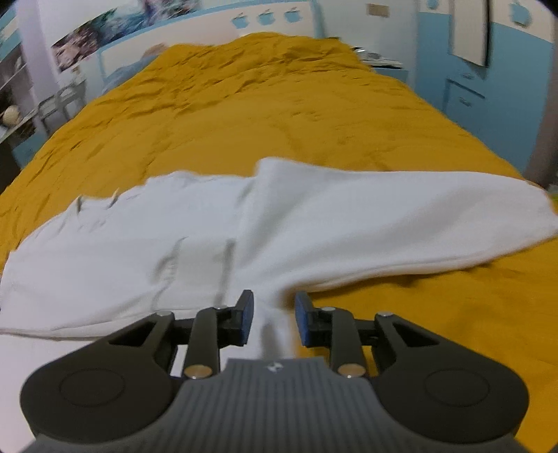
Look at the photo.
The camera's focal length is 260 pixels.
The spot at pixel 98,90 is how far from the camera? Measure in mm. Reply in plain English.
Its depth is about 1386 mm.
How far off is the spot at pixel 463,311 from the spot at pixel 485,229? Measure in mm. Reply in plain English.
Around 119 mm, point to point.
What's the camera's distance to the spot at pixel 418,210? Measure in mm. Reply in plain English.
Roughly 240 mm from the viewpoint.
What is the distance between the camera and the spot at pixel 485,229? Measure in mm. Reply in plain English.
Maybe 211 mm.
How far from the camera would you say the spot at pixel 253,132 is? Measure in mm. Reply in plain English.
The spot at pixel 253,132 sits about 436 mm away.
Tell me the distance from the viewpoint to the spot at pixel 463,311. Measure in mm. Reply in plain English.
Around 154 mm.
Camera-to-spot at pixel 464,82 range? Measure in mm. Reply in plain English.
The spot at pixel 464,82 sits about 1014 mm away.
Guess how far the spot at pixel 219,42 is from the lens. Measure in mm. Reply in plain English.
The spot at pixel 219,42 sits about 1277 mm away.
